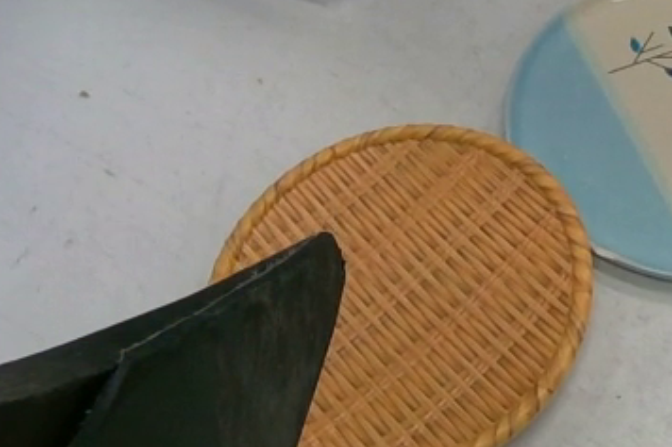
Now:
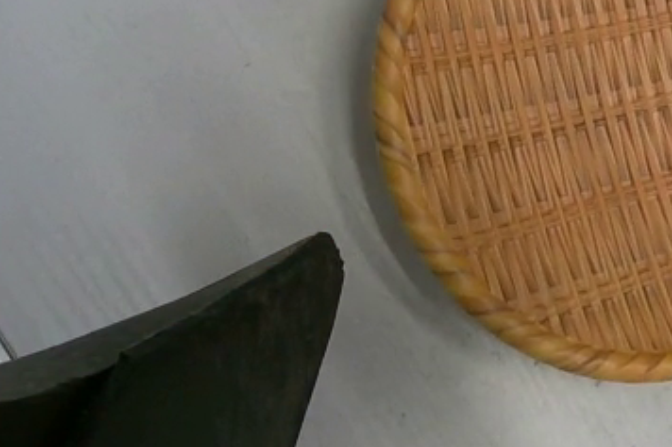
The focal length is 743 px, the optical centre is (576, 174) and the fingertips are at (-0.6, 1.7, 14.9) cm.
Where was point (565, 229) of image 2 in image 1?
[382, 394]
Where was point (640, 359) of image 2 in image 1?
out of view
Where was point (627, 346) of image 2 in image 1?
[453, 442]
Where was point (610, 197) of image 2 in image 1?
[409, 356]
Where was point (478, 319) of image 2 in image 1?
out of view
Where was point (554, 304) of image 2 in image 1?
[388, 445]
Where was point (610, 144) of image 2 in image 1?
[395, 325]
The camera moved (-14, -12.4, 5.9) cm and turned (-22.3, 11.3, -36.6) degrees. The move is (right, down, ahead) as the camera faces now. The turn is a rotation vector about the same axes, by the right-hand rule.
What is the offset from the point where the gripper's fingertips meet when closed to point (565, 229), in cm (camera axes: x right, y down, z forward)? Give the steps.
Same point in image 1: (382, 394)
Lens distortion: small
With the camera's turn undone = (382, 394) rotated by (22.3, -11.3, 36.6) degrees = (214, -97)
Shift in x = 214 - 565 = -351 px
Pixels from centre = 214 - 576 = -362 px
Depth = (focal length × move right - pixels from centre × move ahead) / shift = (743 × (-14) - (-362) × 5.9) / (-351) = (-10402 - (-2135.8)) / (-351) = -8266.2 / (-351) = 23.6 cm
Right of the camera = (x - centre x) × depth / focal length = (565 - 576) × 23.6 / 743 = -0.3 cm
Down from the camera = (y - centre y) × depth / focal length = (229 - 174) × 23.6 / 743 = 1.7 cm
From the fingertips = (right, down, depth) - fingertips = (-0.3, 1.7, 23.6) - (-0.6, 1.7, 14.9) = (0.3, 0.0, 8.7) cm
Between the fingers? no
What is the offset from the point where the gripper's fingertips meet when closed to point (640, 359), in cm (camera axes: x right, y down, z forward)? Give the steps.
Same point in image 1: out of view, so can't triangulate
Depth by eye ≈ 23.1 cm
Right of the camera = (x - centre x) × depth / focal length = (640 - 576) × 23.1 / 743 = 2.0 cm
Down from the camera = (y - centre y) × depth / focal length = (359 - 174) × 23.1 / 743 = 5.8 cm
From the fingertips = (right, down, depth) - fingertips = (2.0, 5.8, 23.1) - (-0.6, 1.7, 14.9) = (2.6, 4.1, 8.2) cm
Between the fingers? no
